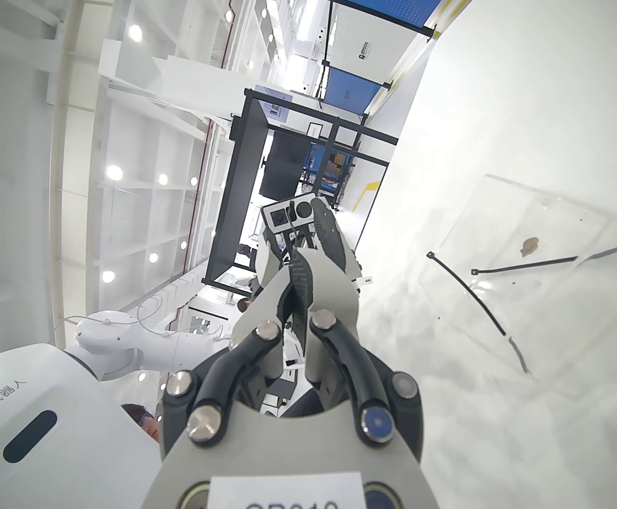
Estimate how far from the lens the surface at 404,297 is.
1: 0.62 meters
2: 0.43 meters
3: 0.91 meters
4: 0.29 meters
Answer: 4
The surface at 66,224 and the surface at 152,162: which of them is farther from the lens?
1: the surface at 66,224
2: the surface at 152,162
Answer: 2
Find the distance between the surface at 185,139 and the camera.
1: 7.95 meters
2: 16.41 meters
3: 33.87 meters
4: 3.85 meters
Answer: 4
